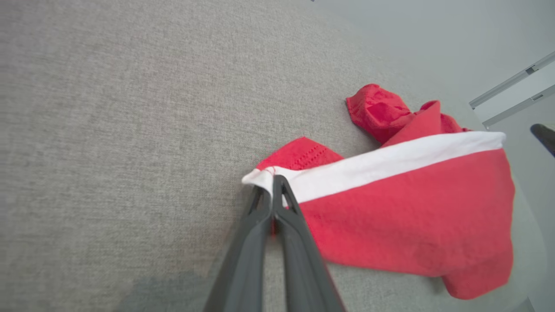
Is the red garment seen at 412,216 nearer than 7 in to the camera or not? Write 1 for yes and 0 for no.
1

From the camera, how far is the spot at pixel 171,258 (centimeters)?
9.8 cm.

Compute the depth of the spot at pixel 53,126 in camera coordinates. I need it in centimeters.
9.6 cm.

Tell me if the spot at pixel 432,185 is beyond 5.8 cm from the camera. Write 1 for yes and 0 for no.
1

